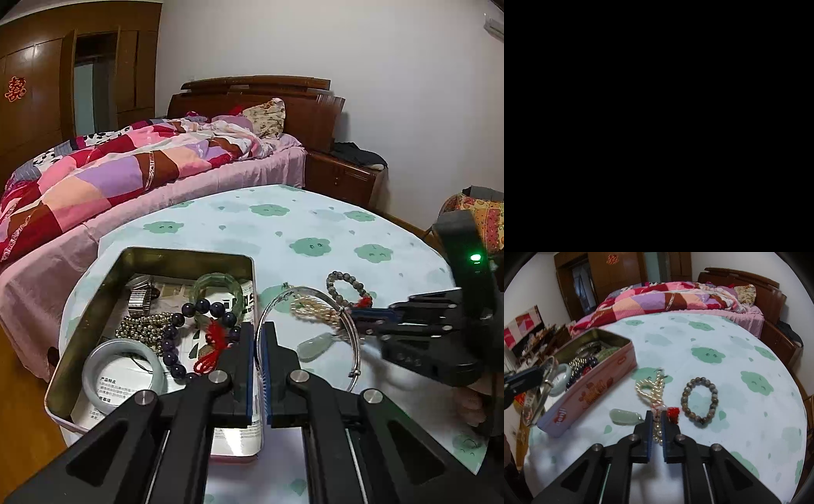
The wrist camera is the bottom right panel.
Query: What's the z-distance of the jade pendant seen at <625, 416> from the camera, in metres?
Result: roughly 0.141 metres
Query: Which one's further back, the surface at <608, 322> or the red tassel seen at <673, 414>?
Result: the surface at <608, 322>
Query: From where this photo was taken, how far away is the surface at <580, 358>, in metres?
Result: roughly 0.209 metres
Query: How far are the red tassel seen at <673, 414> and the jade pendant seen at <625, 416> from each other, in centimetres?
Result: roughly 6.7 centimetres
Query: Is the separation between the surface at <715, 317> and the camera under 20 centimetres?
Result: no
